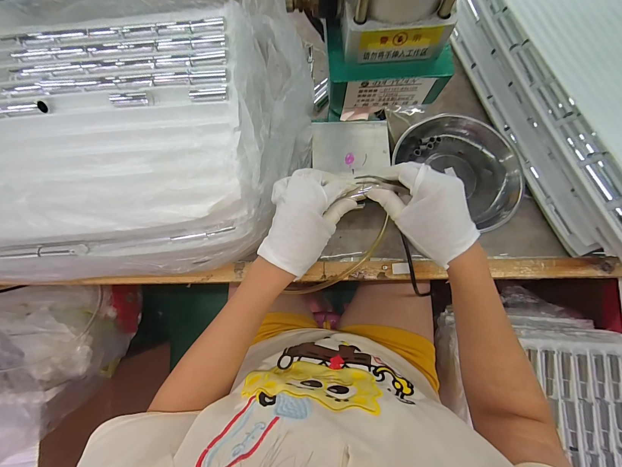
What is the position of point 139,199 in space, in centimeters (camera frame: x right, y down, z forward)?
(-19.1, -3.8, 30.0)

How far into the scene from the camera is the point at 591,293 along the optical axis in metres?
0.64

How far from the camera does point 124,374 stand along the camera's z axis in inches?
29.67

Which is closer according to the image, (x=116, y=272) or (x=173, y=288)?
(x=116, y=272)

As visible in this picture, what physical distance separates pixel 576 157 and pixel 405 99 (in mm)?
315

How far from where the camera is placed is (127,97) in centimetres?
35.4

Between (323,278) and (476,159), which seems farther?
(476,159)

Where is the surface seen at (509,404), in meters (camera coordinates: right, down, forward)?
(0.229, 0.198, 0.310)

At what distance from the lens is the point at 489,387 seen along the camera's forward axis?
0.32 metres

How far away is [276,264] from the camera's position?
0.988 ft

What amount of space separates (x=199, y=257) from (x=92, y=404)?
0.63 m

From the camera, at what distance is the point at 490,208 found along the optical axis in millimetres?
429

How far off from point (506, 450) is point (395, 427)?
14.1cm

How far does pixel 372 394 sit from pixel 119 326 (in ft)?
2.58

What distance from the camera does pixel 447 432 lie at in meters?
0.26

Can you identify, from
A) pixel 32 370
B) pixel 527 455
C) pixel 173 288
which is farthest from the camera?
pixel 173 288

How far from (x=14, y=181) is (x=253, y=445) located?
415 mm

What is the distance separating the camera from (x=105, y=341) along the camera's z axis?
27.56 inches

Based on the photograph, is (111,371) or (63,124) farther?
(111,371)

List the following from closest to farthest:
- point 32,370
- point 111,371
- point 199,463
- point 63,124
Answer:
point 199,463 → point 63,124 → point 32,370 → point 111,371

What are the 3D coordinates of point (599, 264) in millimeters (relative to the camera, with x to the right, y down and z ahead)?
(436, 47, 407)

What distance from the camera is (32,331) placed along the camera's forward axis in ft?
2.02

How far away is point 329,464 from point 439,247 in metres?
0.22
